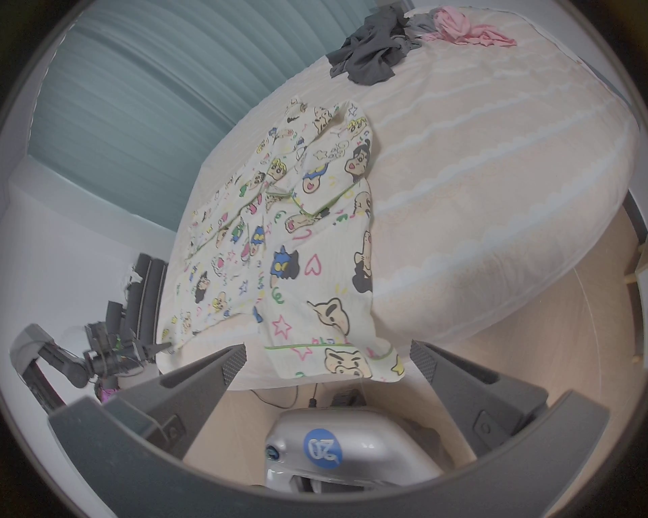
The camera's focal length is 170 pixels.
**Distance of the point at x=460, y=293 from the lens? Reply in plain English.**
The z-distance from the camera to the point at x=460, y=293 is 117 mm.

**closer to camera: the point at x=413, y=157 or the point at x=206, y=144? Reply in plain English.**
Weighing the point at x=413, y=157 against the point at x=206, y=144 for camera distance, the nearer is the point at x=413, y=157.

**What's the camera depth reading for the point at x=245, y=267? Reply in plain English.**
Measured from the camera, the point at x=245, y=267 is 256 mm away.

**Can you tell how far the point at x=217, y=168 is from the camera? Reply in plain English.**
Seen from the camera, the point at x=217, y=168 lies at a depth of 682 mm.

